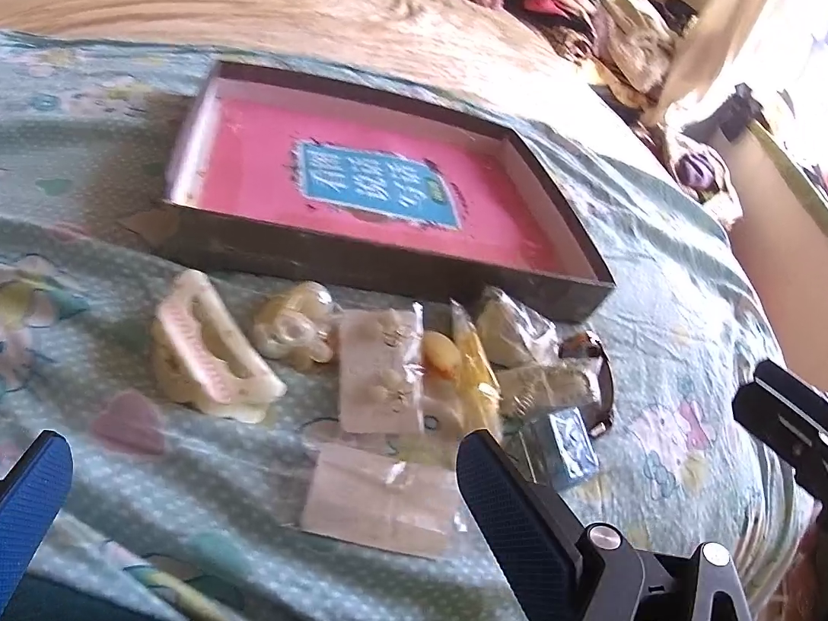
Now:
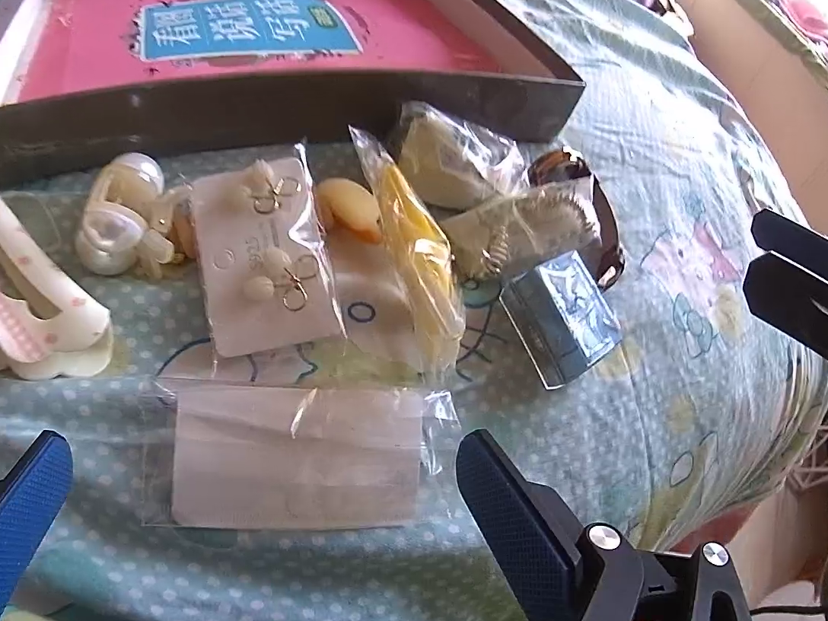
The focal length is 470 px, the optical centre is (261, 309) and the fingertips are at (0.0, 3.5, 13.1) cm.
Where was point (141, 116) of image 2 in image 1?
[307, 249]
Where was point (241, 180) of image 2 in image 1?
[376, 319]
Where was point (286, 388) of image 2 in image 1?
[387, 457]
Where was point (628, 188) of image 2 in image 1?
[632, 367]
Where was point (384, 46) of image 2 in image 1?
[476, 226]
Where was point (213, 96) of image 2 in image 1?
[362, 251]
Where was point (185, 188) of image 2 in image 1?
[342, 315]
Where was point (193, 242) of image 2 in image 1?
[336, 352]
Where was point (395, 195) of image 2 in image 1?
[472, 351]
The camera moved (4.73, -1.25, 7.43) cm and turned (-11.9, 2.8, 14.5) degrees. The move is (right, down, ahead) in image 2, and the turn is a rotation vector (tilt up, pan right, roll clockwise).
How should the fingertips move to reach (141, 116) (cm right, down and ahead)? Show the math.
In image 1: (307, 249)
Lens distortion: too large to triangulate
Depth: about 16.0 cm
Right of the camera: about -4.4 cm
Down from the camera: about -7.1 cm
From the fingertips = (right, down, depth) - fingertips = (-4.4, -7.1, 16.0) - (0.0, 3.5, 13.1) = (-4.4, -10.6, 2.9) cm
Is that point where the fingertips would close? no
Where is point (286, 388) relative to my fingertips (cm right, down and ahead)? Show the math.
In image 1: (387, 457)
Lens distortion: too large to triangulate
Depth: about 12.7 cm
Right of the camera = (x - centre x) * depth / focal length = (286 - 261) * 12.7 / 470 = 0.7 cm
Down from the camera = (y - centre y) * depth / focal length = (388 - 309) * 12.7 / 470 = 2.1 cm
From the fingertips = (right, down, depth) - fingertips = (0.7, 2.1, 12.7) - (0.0, 3.5, 13.1) = (0.7, -1.4, -0.4) cm
Is that point where the fingertips would close? maybe
